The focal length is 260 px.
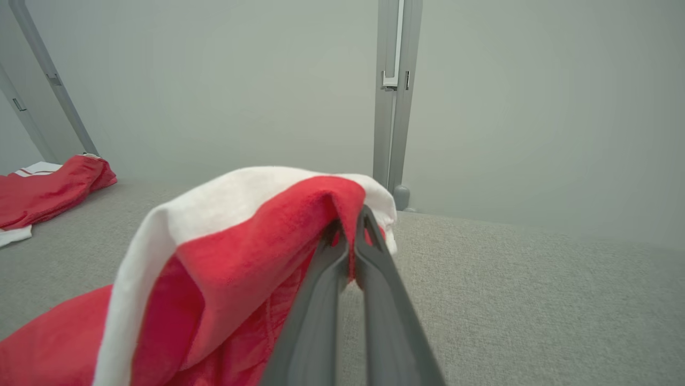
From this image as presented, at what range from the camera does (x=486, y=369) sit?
0.597 ft

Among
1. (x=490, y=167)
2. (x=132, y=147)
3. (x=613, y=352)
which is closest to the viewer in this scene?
(x=613, y=352)

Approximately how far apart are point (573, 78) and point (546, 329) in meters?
0.419

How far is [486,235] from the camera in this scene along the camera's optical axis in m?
0.304

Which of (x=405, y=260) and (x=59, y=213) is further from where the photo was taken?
(x=59, y=213)

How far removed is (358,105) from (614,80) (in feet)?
1.380

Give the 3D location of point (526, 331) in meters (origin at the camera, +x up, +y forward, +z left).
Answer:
(-0.111, 0.205, -0.147)

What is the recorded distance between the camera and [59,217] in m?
0.342

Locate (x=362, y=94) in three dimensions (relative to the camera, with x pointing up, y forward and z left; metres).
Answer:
(0.188, 0.511, -0.040)

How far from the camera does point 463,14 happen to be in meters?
0.414

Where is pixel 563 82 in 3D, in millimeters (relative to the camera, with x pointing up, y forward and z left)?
(179, 420, -363)

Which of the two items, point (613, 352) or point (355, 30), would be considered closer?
point (613, 352)

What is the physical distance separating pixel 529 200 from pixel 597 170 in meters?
0.122

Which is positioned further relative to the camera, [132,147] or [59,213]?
[132,147]

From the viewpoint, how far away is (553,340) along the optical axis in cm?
19.8

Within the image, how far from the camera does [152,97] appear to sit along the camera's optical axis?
643mm

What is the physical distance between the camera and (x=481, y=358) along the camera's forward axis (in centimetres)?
18.8

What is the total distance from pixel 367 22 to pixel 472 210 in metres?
0.428

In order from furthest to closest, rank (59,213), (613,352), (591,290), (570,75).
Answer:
1. (570,75)
2. (59,213)
3. (591,290)
4. (613,352)

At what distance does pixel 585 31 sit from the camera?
15.00 inches

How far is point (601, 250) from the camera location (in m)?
0.284

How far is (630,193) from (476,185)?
273 millimetres

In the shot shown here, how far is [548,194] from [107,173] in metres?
0.786
